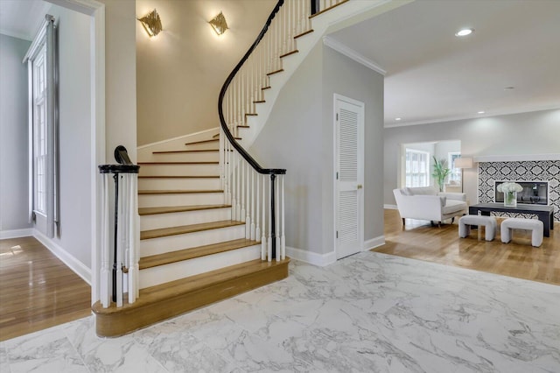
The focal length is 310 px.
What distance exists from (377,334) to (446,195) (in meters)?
6.85

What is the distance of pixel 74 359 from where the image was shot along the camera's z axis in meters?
1.82

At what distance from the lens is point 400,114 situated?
26.3 ft

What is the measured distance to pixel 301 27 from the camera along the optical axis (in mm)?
3922

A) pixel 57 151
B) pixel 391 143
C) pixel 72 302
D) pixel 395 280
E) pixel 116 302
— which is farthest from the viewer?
pixel 391 143

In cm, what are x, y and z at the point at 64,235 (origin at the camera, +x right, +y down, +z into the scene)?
(-261, 60, 372)

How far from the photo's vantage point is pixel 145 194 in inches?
131

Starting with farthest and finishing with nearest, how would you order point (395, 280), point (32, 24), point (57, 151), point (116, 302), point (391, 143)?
1. point (391, 143)
2. point (32, 24)
3. point (57, 151)
4. point (395, 280)
5. point (116, 302)

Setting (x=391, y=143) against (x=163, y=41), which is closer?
(x=163, y=41)

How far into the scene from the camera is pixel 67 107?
3.50 meters

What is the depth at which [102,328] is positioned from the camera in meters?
2.05

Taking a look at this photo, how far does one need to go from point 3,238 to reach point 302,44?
5606mm

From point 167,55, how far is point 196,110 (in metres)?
0.97

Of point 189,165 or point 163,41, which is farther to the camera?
point 163,41

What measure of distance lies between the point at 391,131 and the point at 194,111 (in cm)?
664

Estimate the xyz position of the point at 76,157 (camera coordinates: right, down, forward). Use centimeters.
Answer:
(-212, -31, 321)

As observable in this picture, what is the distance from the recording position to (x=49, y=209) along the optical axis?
13.0 feet

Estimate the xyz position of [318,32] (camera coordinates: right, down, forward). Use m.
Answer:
(0.46, -1.81, 3.62)

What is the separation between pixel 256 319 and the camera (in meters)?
2.31

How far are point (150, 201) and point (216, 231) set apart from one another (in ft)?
2.79

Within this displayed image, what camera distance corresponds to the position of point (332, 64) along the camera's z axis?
12.2 feet

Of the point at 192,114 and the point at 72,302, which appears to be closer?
the point at 72,302

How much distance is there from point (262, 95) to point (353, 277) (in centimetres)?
267
